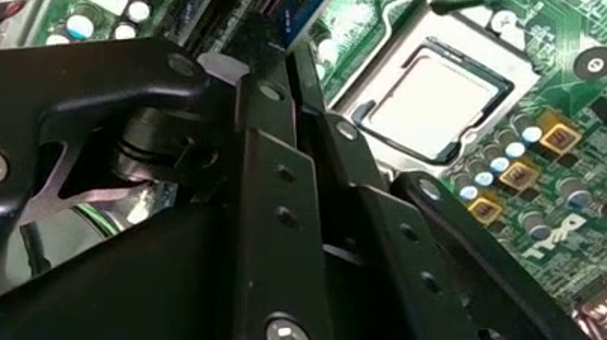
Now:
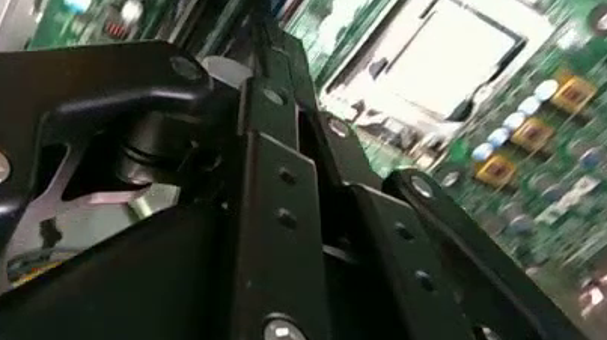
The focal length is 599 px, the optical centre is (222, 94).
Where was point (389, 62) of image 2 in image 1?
[376, 104]
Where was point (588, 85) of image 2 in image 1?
[575, 127]
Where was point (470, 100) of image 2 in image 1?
[457, 142]
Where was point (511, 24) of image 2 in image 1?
[497, 70]
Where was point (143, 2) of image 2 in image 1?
hidden
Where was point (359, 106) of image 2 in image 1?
hidden
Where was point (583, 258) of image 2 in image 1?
[571, 291]
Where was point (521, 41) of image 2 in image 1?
[507, 86]
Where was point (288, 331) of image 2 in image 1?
on the gripper
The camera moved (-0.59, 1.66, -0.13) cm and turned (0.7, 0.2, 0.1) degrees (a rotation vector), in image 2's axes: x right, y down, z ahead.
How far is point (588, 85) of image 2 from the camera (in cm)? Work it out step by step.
Same point in image 1: (575, 127)
Lens distortion: small
Corrected for the turn = (575, 127) rotated by (-0.7, -0.2, -0.1) degrees = (573, 134)
Disparity in y = 134 - 85 = 49 px
Pixels from centre = 134 - 94 = 40 px
Depth = (focal length * move down - pixels from centre * move ahead) / disparity = (599 * 1.66 - 40 * (-0.13)) / 49 = (994.34 - (-5.2)) / 49 = 999.54 / 49 = 20.4 cm
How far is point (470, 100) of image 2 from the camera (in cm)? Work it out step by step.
Same point in image 1: (457, 142)
Lens distortion: small
Corrected for the turn = (457, 142) rotated by (-0.7, -0.2, -0.1) degrees = (455, 149)
Disparity in y = 149 - 100 = 49 px
Pixels from centre = 149 - 94 = 55 px
Depth = (focal length * move down - pixels from centre * move ahead) / disparity = (599 * 1.66 - 55 * (-0.13)) / 49 = (994.34 - (-7.15)) / 49 = 1001.49 / 49 = 20.4 cm
